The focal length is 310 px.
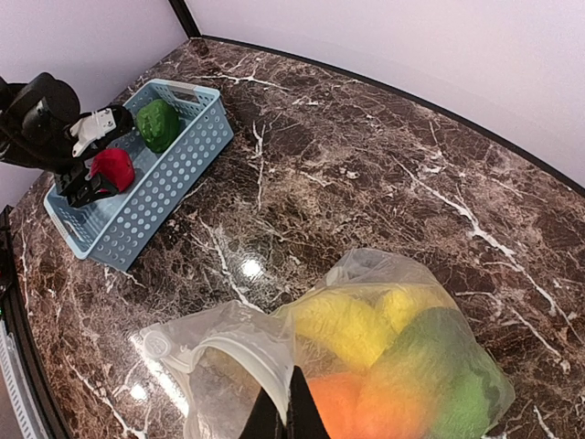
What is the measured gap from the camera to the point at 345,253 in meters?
0.341

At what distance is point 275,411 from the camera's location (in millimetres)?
67

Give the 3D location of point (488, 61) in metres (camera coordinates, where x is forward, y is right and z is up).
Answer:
(0.308, 0.263, 0.203)

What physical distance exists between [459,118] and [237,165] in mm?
335

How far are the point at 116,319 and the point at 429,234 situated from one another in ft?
1.350

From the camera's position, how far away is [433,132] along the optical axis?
1.280ft

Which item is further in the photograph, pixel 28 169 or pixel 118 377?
pixel 28 169

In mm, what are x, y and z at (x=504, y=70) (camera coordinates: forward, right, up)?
(299, 280, 190)

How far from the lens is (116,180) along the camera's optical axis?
0.458 meters

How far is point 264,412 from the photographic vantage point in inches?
2.62

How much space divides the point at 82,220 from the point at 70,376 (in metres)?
0.263

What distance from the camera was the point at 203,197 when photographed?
43.3 cm

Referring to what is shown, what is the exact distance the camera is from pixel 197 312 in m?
0.350

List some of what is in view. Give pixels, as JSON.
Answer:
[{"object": "bag", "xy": [215, 361]}]

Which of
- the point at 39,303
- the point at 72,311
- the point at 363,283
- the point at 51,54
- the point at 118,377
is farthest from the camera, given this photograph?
the point at 51,54

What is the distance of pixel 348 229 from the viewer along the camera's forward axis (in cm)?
35.5

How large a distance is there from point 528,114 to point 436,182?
0.564ft

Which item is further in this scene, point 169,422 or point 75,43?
point 75,43
